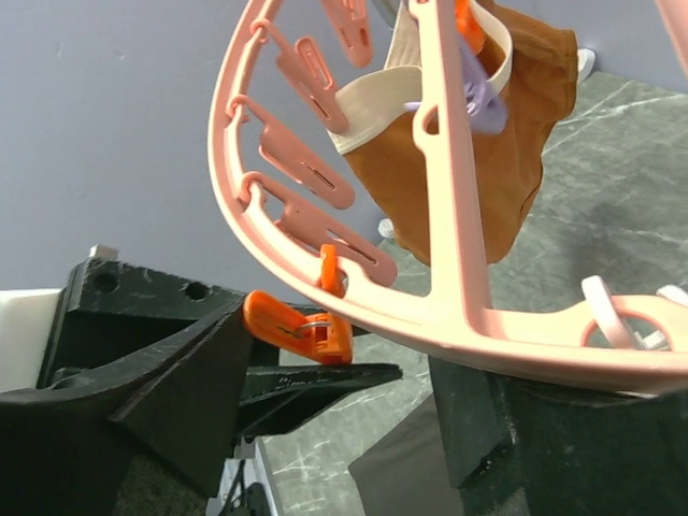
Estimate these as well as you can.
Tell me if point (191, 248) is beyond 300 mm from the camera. Yes
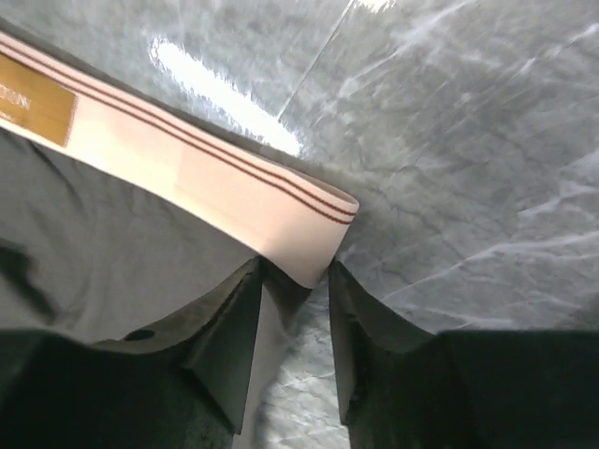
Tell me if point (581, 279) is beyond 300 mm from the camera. No
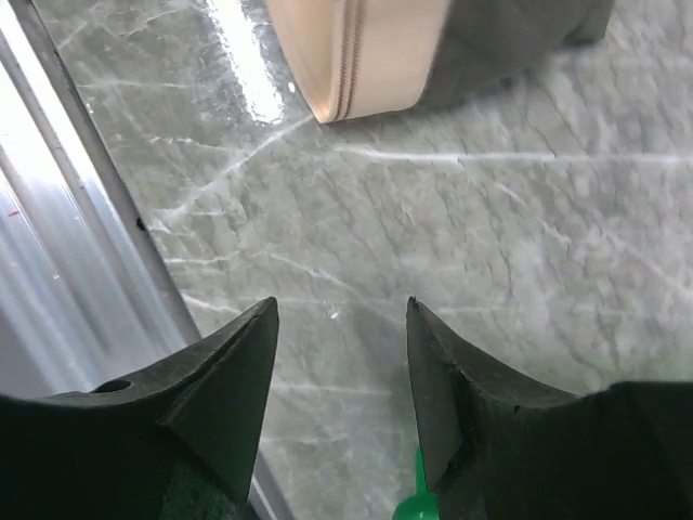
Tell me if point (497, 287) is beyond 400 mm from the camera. No
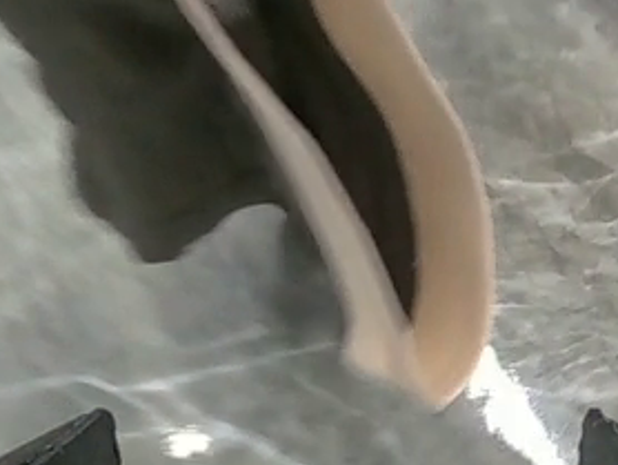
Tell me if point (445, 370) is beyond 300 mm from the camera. No
